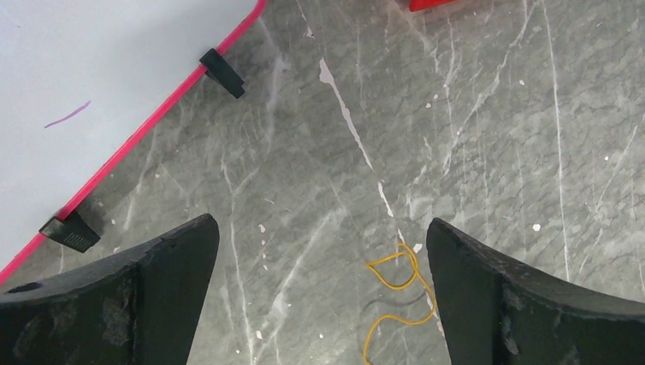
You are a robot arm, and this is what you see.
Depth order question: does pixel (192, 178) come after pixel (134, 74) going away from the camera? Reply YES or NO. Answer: YES
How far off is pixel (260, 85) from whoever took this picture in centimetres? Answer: 30
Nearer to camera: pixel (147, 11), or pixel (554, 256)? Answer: pixel (147, 11)
